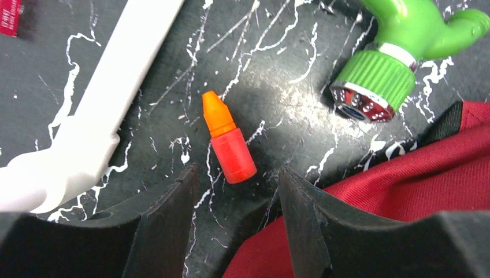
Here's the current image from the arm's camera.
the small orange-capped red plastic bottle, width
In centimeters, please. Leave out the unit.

2.0

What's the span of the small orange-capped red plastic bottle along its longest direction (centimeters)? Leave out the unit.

6.0

